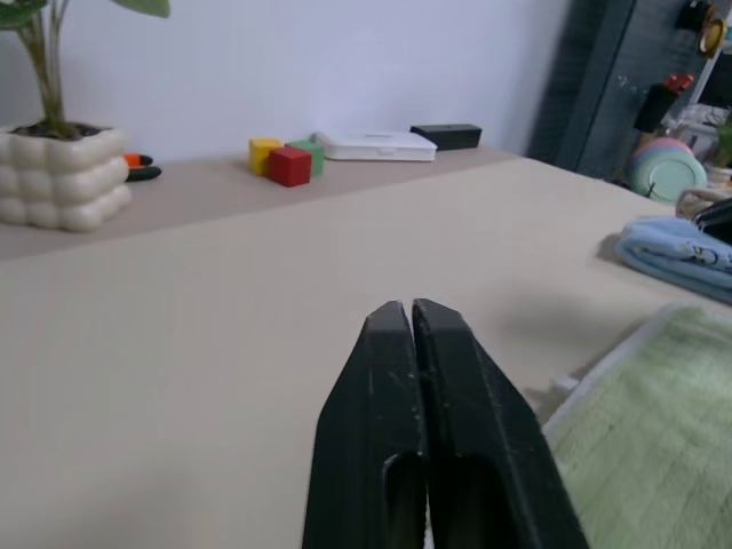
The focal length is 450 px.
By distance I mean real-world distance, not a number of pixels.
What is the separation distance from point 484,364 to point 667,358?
33.6 centimetres

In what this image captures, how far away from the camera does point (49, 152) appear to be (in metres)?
0.379

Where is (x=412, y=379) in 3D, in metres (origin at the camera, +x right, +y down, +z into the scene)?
(0.007, 0.015, 0.067)

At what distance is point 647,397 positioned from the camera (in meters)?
0.280

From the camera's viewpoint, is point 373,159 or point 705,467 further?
point 373,159

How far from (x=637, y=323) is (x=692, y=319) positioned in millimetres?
65

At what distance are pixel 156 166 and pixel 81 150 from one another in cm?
16.5

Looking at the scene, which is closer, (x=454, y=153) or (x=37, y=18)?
(x=37, y=18)

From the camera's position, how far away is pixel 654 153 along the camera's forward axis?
3.987 ft

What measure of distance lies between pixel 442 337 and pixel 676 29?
64.07 inches

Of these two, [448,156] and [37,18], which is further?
[448,156]

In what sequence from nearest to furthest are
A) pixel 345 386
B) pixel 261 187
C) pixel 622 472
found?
pixel 345 386 → pixel 622 472 → pixel 261 187

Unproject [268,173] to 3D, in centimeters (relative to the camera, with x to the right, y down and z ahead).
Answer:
(-12.7, -13.8, 59.8)

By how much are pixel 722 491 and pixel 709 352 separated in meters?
0.161

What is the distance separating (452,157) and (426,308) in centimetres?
79.4

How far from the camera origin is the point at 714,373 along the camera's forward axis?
323 millimetres

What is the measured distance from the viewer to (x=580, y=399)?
10.45 inches

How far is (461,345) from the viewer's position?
0.075 m

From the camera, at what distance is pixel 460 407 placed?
0.063 metres

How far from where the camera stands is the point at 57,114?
402mm

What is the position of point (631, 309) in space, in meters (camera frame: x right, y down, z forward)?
(0.245, 0.030, 0.402)

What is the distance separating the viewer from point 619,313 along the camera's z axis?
1.285 ft

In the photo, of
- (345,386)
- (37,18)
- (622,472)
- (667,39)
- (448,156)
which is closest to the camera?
(345,386)
